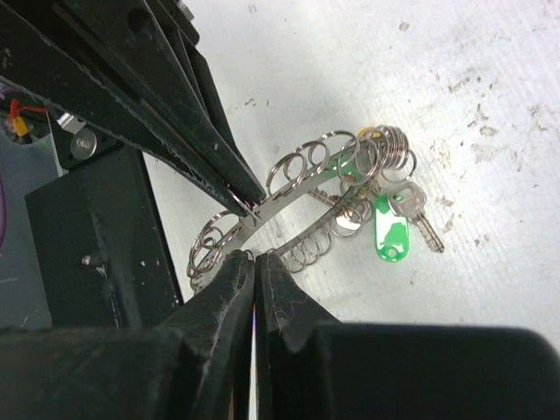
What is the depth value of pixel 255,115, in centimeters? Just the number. 32.9
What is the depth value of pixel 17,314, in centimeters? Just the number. 37.4
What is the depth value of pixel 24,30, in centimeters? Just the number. 11.0
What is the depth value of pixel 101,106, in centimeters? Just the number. 13.1
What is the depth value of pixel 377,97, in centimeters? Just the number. 30.3
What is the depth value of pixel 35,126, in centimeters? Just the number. 39.2
